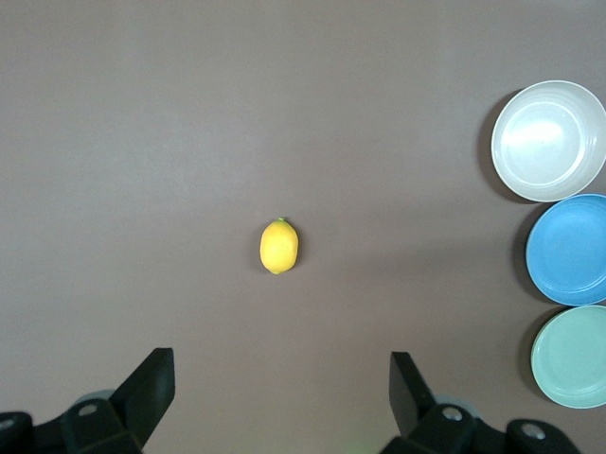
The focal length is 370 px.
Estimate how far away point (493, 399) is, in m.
0.69
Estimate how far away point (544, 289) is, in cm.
64.1
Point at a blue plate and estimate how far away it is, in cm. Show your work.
Position in the image: (566, 240)
Opposite edges: (566, 199), (566, 304)
Apparent size = 304 - 199 = 105 px
Physical size: about 18.6 cm
Depth = focal length * physical size / apparent size = 370 * 18.6 / 105 = 65.5 cm
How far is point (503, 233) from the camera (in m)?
0.64
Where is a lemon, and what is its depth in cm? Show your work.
Position in the image: (278, 238)
Opposite edges: (276, 274), (282, 218)
Apparent size = sqrt((282 - 276)^2 + (274 - 218)^2) = 56 px
Physical size: about 9.1 cm
Depth = focal length * physical size / apparent size = 370 * 9.1 / 56 = 60.1 cm
